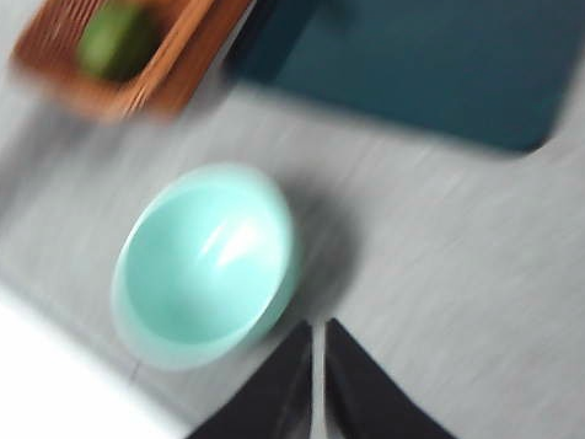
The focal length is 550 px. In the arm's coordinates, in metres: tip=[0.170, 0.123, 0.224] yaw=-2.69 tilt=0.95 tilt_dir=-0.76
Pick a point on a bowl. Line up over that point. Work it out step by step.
Bowl: at (205, 262)
Spot straight below the gripper: (487, 437)
Offset right in the picture ≈ -0.176 m
Offset up in the picture ≈ 0.118 m
Picture right, in the arm's axes = (cos(yaw), sin(yaw)) = (cos(-2.69), sin(-2.69)) = (-0.900, -0.436)
Picture up, in the arm's axes = (-sin(yaw), cos(yaw)) = (0.436, -0.900)
Move = offset right × picture right + offset up × picture up = -0.176 × (-0.900, -0.436) + 0.118 × (0.436, -0.900) = (0.210, -0.029) m
Goal = tip + move = (0.170, 0.123) + (0.210, -0.029) = (0.380, 0.094) m
Distance to move = √(0.210² + (-0.029)²) = 0.212 m
Already lined up (within 0.02 m)? 0.212 ≥ 0.02, so no
